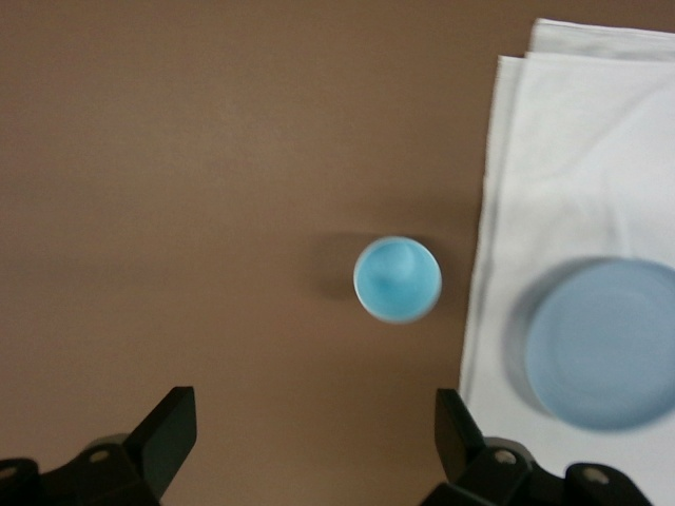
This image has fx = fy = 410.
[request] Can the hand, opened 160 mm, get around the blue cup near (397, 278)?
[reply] yep
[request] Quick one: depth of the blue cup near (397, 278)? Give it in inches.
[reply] 16.7 in
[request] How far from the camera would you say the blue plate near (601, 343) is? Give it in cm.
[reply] 44.9 cm
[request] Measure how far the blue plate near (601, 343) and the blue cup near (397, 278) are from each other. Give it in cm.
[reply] 24.3 cm
